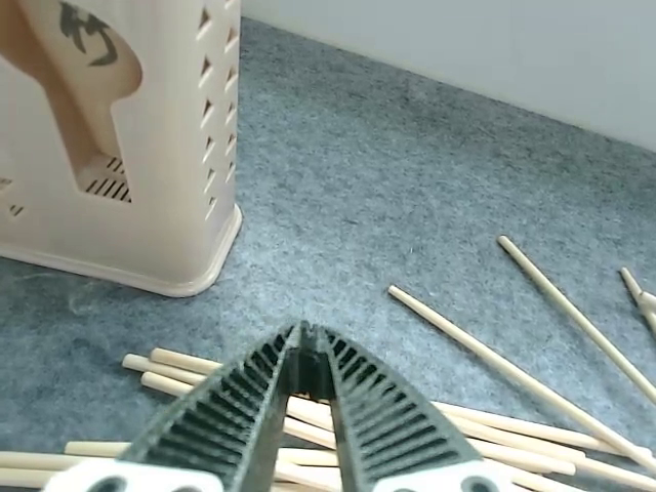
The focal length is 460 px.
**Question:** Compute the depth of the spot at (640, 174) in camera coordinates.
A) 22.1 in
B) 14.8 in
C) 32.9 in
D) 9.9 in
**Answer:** B) 14.8 in

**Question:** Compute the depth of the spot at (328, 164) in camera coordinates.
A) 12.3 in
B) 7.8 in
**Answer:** A) 12.3 in

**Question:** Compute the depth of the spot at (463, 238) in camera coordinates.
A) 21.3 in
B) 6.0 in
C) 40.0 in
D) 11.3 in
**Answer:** D) 11.3 in

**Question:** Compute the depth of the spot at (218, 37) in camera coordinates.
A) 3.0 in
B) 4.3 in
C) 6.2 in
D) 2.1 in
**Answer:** C) 6.2 in

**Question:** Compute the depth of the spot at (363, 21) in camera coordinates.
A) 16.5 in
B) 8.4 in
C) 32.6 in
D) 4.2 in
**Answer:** A) 16.5 in

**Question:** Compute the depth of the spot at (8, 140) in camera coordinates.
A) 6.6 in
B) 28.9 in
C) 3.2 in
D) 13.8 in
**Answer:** A) 6.6 in

